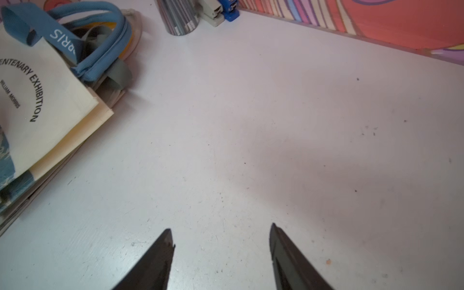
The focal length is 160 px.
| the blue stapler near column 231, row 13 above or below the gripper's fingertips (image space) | above |
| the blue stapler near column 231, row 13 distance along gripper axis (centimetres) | 41 |
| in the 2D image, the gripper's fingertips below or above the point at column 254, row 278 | above |
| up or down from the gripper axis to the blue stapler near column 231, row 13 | up |
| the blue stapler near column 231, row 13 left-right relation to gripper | right |
